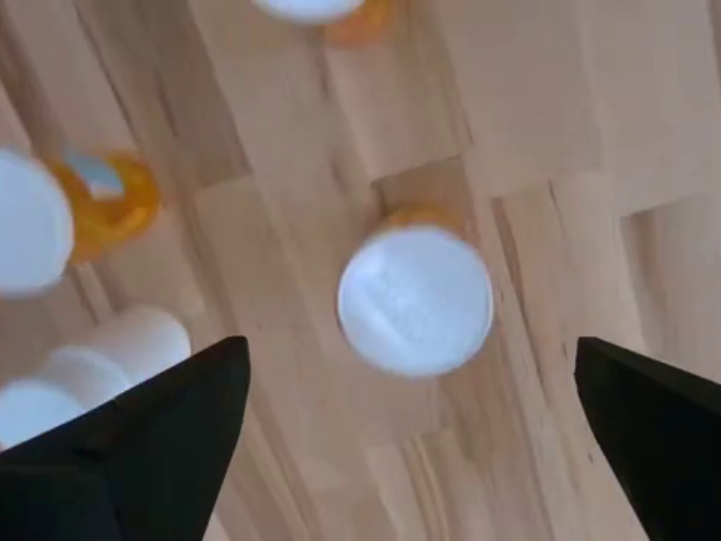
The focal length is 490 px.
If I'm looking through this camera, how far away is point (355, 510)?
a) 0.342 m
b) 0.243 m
b

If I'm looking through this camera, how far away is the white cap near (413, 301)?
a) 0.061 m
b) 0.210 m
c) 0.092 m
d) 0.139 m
d

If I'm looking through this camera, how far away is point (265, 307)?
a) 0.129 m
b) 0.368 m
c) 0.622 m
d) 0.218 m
d

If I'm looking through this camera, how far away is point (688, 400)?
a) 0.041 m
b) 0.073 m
b

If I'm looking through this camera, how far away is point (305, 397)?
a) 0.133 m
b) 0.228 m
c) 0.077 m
b

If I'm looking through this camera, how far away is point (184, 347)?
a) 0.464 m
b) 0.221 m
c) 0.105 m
b

